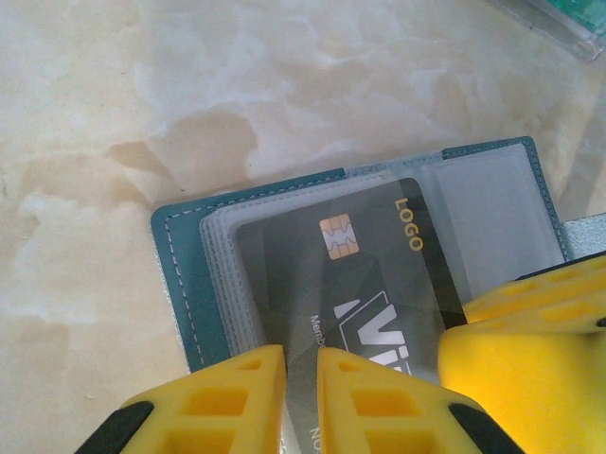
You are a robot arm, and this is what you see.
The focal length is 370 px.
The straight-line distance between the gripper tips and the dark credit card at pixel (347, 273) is 2.8 centimeters.
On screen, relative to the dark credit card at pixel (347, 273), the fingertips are lower.
